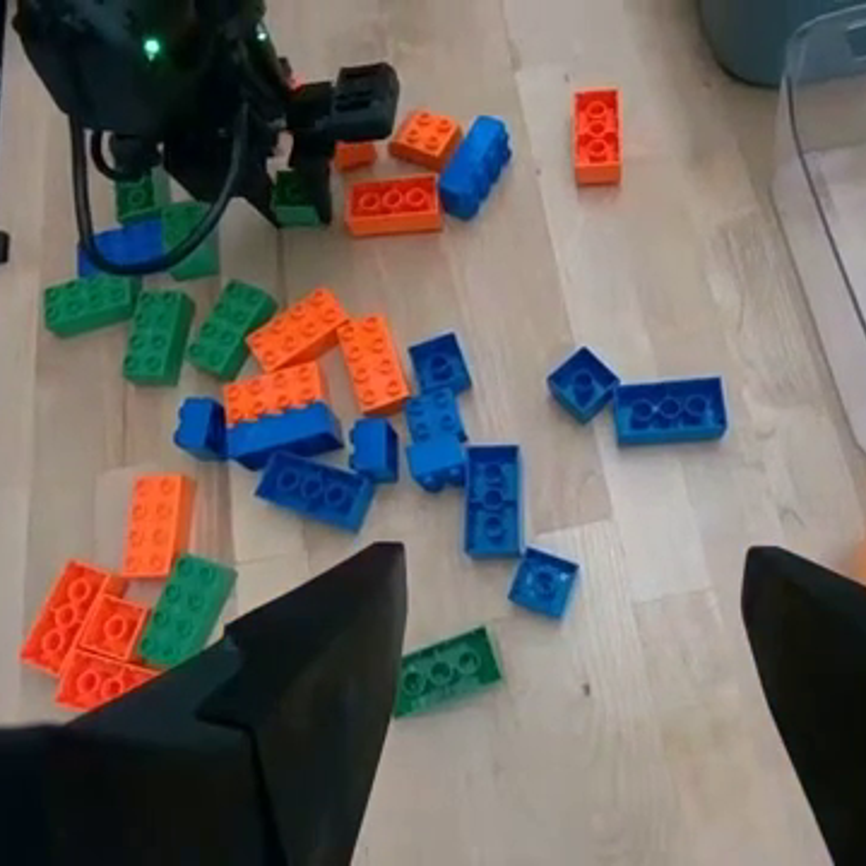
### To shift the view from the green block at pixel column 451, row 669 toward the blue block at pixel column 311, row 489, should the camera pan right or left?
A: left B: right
A

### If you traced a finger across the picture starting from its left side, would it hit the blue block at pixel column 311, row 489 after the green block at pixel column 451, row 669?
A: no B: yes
A

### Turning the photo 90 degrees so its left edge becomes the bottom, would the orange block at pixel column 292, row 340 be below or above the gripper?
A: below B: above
A

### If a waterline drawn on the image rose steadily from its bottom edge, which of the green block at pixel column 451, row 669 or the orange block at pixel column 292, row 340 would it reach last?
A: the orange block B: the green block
A

